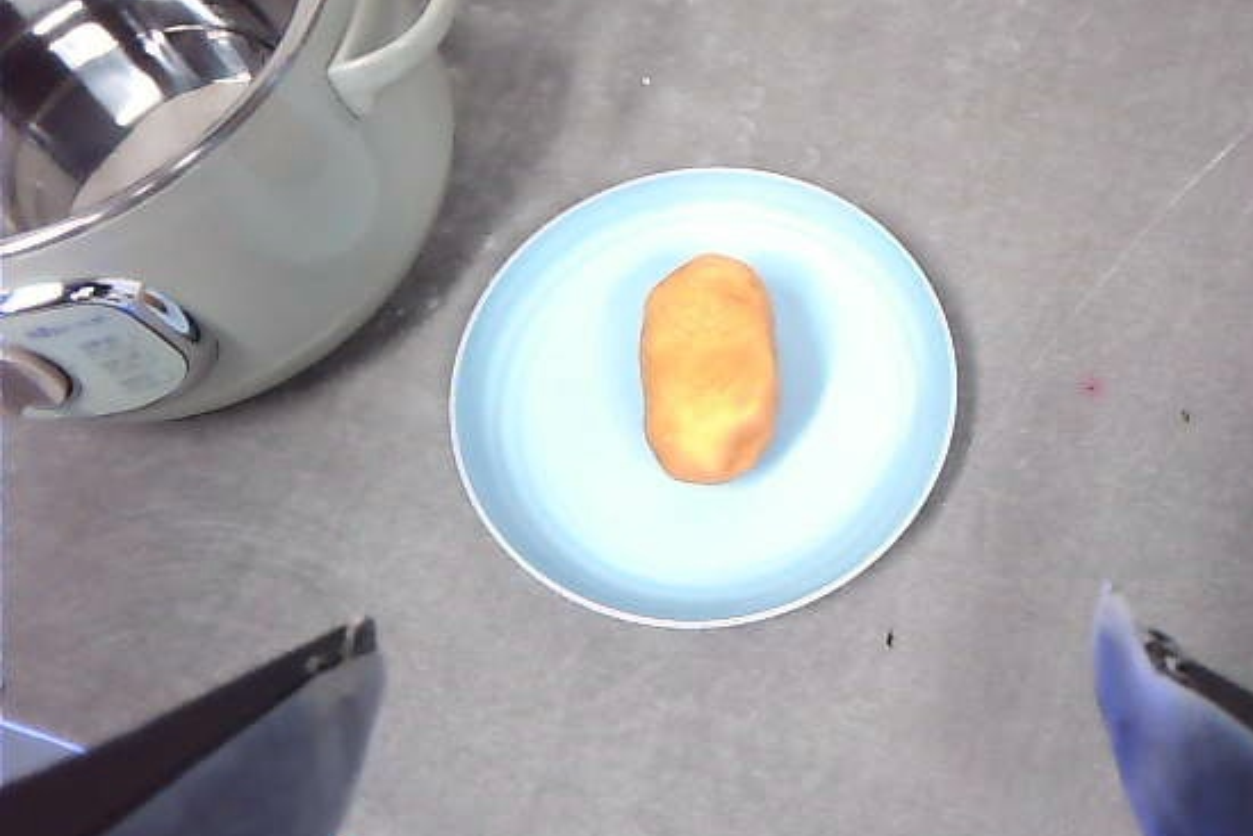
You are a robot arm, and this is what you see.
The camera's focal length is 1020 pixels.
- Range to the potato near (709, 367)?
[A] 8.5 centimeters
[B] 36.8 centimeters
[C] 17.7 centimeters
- B
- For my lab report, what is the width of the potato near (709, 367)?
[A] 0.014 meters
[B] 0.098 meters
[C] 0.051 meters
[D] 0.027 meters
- C
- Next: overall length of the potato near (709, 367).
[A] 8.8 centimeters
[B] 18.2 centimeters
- A
